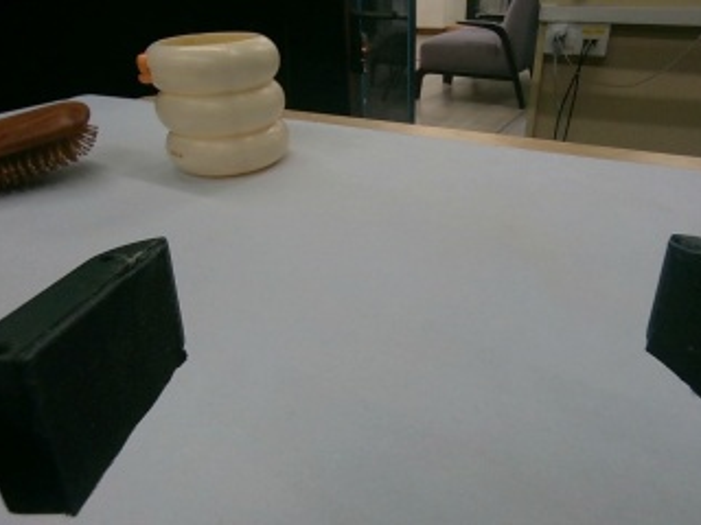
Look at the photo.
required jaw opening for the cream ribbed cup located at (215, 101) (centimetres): 10.1
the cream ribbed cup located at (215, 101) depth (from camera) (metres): 0.356
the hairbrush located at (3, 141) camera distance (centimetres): 35.0
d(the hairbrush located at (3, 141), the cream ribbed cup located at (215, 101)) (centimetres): 15.9
